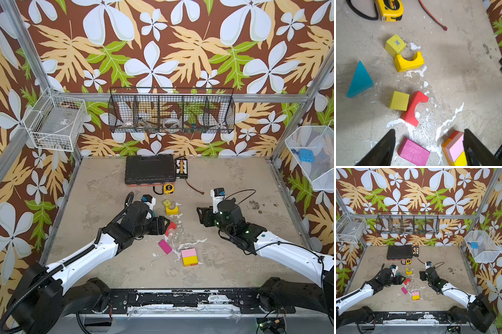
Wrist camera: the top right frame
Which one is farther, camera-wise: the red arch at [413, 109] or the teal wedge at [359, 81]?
The red arch.

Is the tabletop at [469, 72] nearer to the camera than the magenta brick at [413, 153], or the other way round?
The magenta brick.

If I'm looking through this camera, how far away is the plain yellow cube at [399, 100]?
17.1 cm.

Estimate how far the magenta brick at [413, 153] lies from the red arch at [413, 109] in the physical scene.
7.8 cm.

